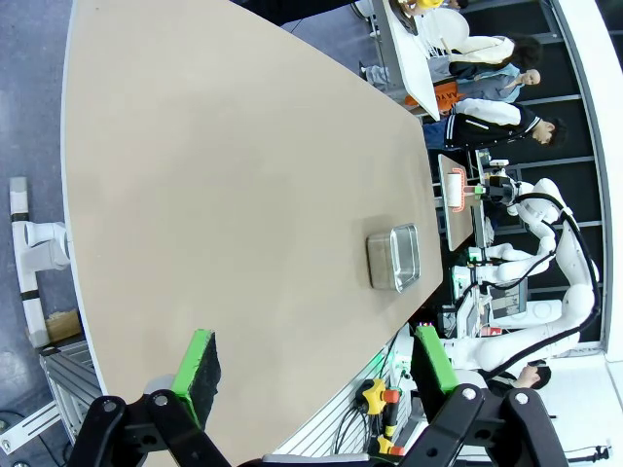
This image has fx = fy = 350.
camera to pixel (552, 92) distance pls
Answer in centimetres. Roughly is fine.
approx. 358 centimetres

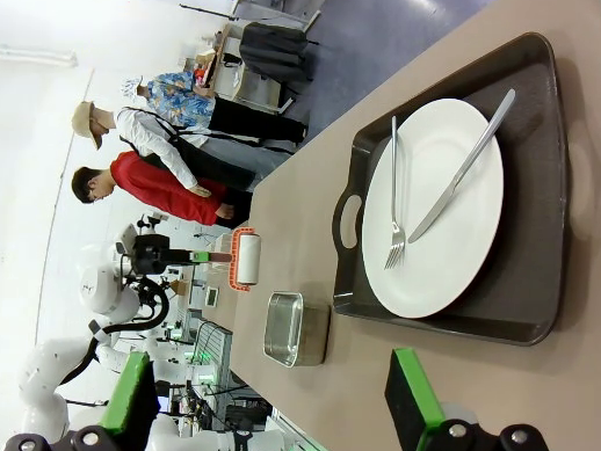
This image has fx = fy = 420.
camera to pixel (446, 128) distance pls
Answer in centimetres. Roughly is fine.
approx. 47 centimetres

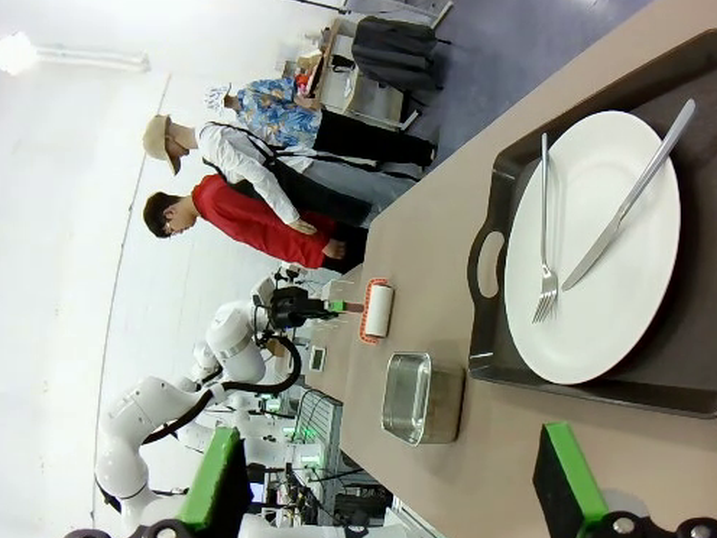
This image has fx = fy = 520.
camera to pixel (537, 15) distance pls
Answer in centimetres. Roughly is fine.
approx. 247 centimetres

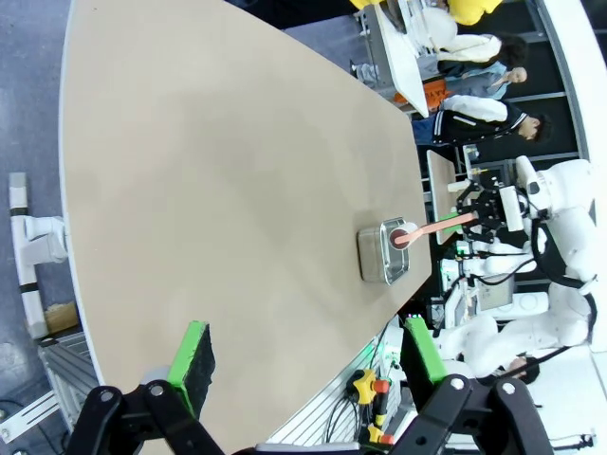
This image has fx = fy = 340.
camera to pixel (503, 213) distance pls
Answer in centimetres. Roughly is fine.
approx. 58 centimetres

